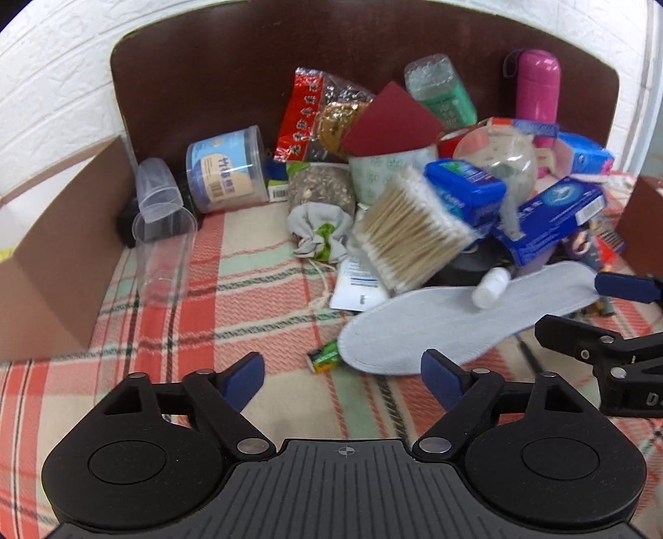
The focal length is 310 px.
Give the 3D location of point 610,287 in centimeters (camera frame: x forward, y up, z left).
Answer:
(17.5, -0.5, -20.8)

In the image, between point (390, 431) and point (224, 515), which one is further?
point (390, 431)

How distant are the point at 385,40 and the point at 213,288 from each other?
0.34 m

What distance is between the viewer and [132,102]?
269mm

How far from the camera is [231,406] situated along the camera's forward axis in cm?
7.6

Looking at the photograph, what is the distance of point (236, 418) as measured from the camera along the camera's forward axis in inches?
2.78

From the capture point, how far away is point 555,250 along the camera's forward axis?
9.21 inches

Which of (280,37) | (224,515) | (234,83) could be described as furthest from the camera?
(234,83)

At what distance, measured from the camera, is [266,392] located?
193 mm

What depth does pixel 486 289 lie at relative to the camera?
0.20 metres

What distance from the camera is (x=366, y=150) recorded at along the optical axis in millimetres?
272

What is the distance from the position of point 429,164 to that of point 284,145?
6.61 inches

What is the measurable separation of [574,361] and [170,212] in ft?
1.25

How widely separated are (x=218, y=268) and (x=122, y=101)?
266 millimetres

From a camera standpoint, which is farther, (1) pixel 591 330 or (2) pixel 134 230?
(2) pixel 134 230

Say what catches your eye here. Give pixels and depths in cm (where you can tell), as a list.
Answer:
- small green battery (325,355): 19.7 cm
- grey insole (456,324): 20.0 cm
- blue box (551,224): 20.6 cm
- small white bottle (491,287): 19.8 cm
- open cardboard box (50,257)

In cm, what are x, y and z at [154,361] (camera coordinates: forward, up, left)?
(20.6, -6.3, 15.0)

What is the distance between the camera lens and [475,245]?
0.24 meters
